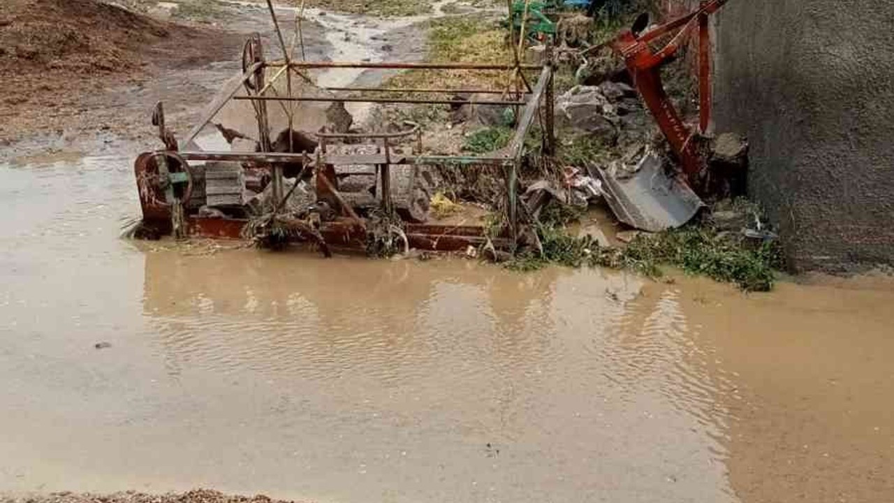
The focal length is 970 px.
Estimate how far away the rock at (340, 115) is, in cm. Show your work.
Endpoints: (339, 101), (339, 133)
Actual size ~ 33.0 cm
Size in the image = 133 - 101 = 32 px
Distance = focal length * actual size / size in the image = 970 * 33.0 / 32 = 1000.3 cm
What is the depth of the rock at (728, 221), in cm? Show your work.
Endpoints: (711, 219), (749, 222)
Actual size ~ 32.6 cm
Size in the image = sqrt((749 - 711)**2 + (222 - 219)**2) = 38 px
Distance = focal length * actual size / size in the image = 970 * 32.6 / 38 = 832.2 cm
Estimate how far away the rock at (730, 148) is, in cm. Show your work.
Endpoints: (711, 146), (747, 146)
Actual size ~ 33.2 cm
Size in the image = 747 - 711 = 36 px
Distance = focal length * actual size / size in the image = 970 * 33.2 / 36 = 894.6 cm
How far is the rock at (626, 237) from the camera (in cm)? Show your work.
Endpoints: (615, 237), (641, 232)
Actual size ~ 23.5 cm
Size in the image = sqrt((641 - 615)**2 + (237 - 232)**2) = 26 px
Distance = focal length * actual size / size in the image = 970 * 23.5 / 26 = 876.7 cm
